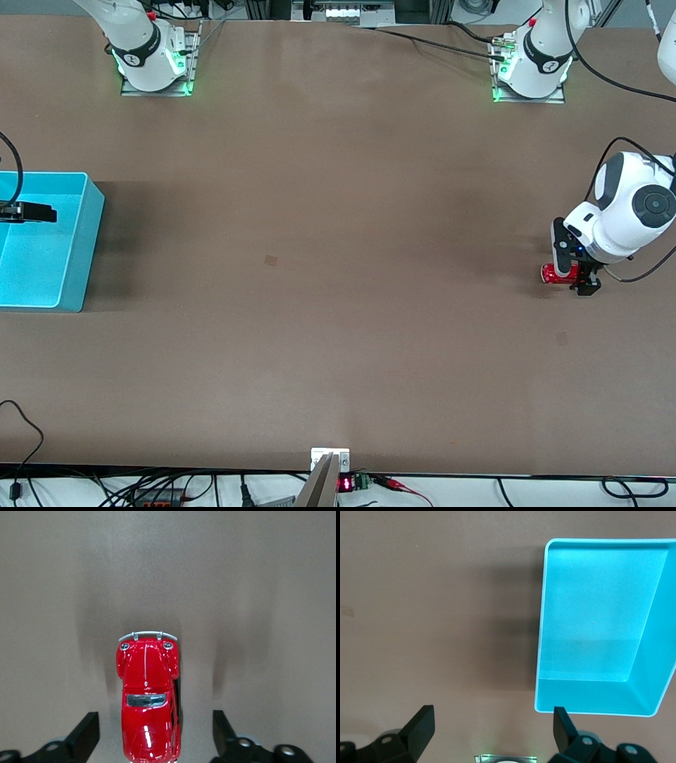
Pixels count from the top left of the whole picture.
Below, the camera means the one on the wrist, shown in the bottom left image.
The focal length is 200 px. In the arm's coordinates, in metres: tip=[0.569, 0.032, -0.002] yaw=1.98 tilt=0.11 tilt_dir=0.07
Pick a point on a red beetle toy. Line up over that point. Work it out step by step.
Red beetle toy: at (149, 697)
Spot straight below the gripper: (156, 716)
Offset right in the picture: about -0.002 m
Offset up in the picture: about 0.029 m
Picture right, in the arm's axes = (cos(yaw), sin(yaw)) = (cos(1.98), sin(1.98)) = (-0.398, 0.917)
Picture up, in the arm's axes = (-sin(yaw), cos(yaw)) = (-0.917, -0.398)
Move = offset right * picture right + offset up * picture up = -0.002 * (-0.398, 0.917) + 0.029 * (-0.917, -0.398) = (-0.026, -0.013) m
Target = tip + move = (0.569, 0.032) + (-0.026, -0.013) = (0.543, 0.019) m
Distance to move = sqrt((-0.026)^2 + (-0.013)^2) = 0.029 m
Already lined up (within 0.02 m)? 0.029 >= 0.02, so no
